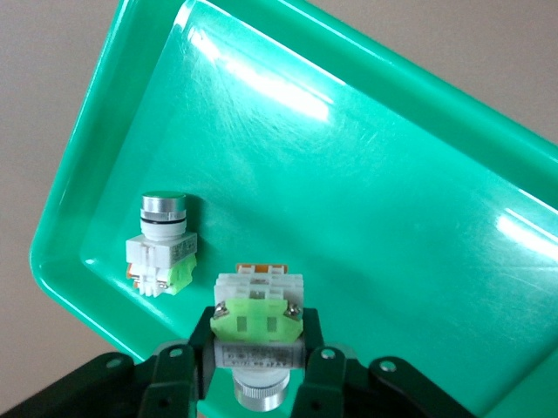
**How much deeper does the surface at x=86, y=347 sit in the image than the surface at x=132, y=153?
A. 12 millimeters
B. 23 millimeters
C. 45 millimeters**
C. 45 millimeters

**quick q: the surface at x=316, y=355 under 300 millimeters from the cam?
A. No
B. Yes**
B. Yes

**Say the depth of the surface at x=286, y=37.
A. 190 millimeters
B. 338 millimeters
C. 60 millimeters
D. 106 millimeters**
A. 190 millimeters

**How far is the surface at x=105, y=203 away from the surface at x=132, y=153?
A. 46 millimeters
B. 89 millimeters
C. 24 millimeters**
A. 46 millimeters

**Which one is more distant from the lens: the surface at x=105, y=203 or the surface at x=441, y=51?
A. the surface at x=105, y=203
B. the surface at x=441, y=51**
A. the surface at x=105, y=203

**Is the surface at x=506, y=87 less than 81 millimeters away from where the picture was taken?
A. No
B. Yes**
A. No

